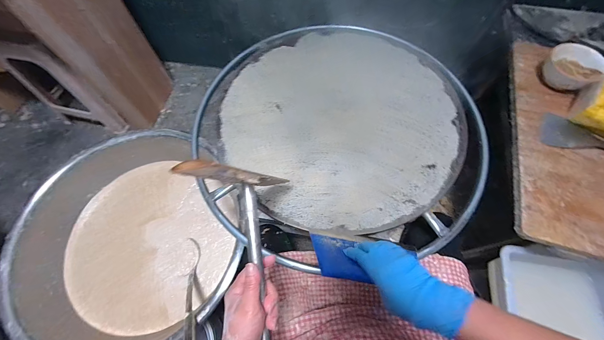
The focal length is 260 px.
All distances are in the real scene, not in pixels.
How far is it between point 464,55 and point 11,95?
2.07 meters

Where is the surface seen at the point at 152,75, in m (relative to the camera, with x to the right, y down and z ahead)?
(-0.700, -0.443, 1.198)

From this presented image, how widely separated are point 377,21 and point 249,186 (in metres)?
1.13

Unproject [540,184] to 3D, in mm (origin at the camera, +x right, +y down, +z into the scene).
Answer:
(505, 31, 541)

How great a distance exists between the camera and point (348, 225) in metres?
0.49

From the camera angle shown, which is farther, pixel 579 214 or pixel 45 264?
pixel 45 264

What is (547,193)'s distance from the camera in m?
0.54

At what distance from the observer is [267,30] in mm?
1258

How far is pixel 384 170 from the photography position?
0.54m

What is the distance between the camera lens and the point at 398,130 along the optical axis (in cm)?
58.4

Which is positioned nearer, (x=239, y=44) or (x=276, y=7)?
(x=276, y=7)

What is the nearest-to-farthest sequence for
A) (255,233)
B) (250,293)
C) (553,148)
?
(250,293), (255,233), (553,148)

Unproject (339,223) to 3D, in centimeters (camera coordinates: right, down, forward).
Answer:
(7.4, 10.3, 49.8)

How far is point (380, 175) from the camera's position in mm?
539

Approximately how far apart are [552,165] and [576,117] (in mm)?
144

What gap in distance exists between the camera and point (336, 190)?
1.730ft

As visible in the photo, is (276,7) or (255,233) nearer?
(255,233)

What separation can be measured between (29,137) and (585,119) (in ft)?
7.13

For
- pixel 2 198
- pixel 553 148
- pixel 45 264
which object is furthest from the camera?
pixel 2 198

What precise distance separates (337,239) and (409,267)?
0.13m

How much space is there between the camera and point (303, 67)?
66.1 cm

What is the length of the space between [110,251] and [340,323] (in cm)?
70.8

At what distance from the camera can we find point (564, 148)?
574mm
